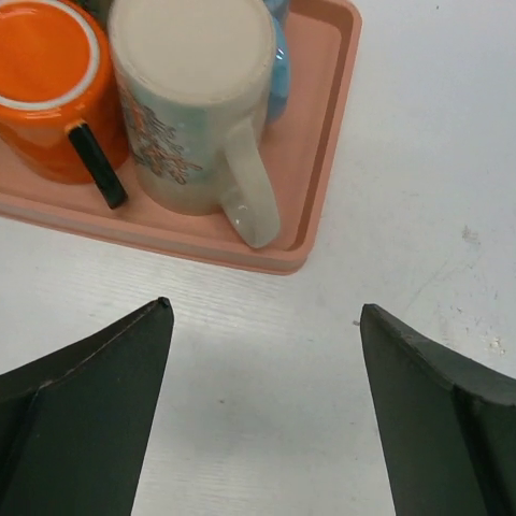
Splitting the photo into two halves along a vertical line through the gripper, is the black handle missing from the left or right part? Answer: right
If the black handle and the cream mug at [192, 59] got mixed up and traded places, where would the cream mug at [192, 59] sit relative to the black handle afterward, right or left? Answer: left
Suppose the orange mug at [30, 59] was accidentally set down in the cream mug at [192, 59]'s spot. To return it, should it go right or left in this view? Answer: left
